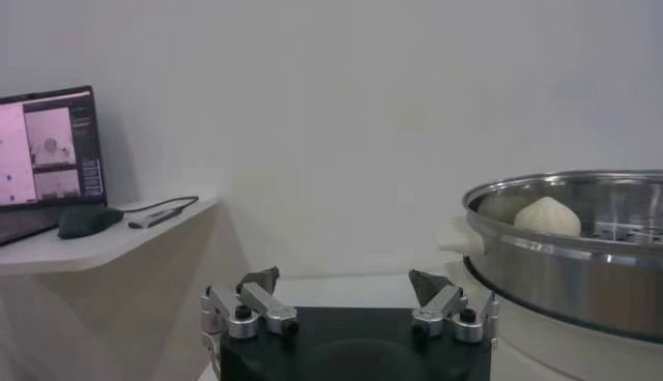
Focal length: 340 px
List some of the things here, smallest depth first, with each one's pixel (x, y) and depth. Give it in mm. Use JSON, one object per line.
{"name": "metal steamer pot", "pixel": [608, 279], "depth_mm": 239}
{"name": "white steamed bun", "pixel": [546, 214], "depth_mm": 425}
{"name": "black computer mouse", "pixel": [81, 221], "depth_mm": 526}
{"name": "black laptop", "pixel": [51, 159], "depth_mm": 750}

